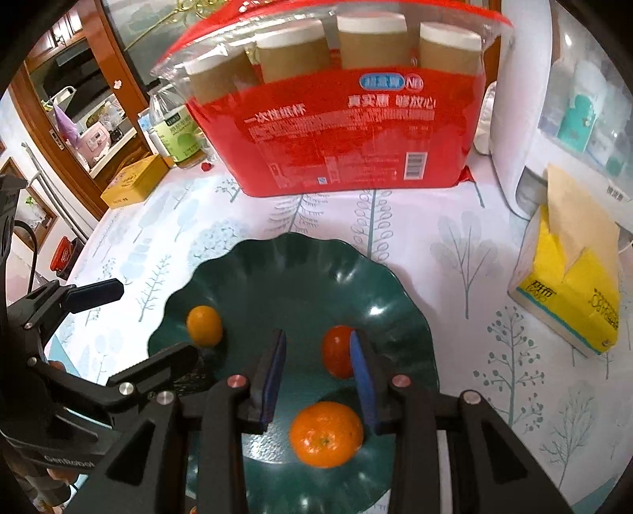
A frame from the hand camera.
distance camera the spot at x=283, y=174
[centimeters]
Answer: Roughly 24.4 cm.
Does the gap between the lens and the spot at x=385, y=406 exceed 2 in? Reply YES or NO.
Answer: YES
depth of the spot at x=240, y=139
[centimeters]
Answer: 19.6 cm.
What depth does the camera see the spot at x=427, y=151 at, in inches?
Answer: That's 7.7 in.
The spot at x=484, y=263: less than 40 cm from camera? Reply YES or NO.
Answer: YES
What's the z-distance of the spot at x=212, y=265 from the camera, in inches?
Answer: Estimated at 8.4 in.
